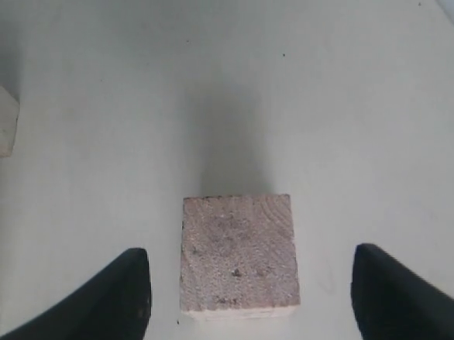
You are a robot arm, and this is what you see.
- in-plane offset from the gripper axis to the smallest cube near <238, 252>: left: 0.2 inches, down: 0.8 inches
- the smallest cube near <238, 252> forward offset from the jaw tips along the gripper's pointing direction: 1.8 inches
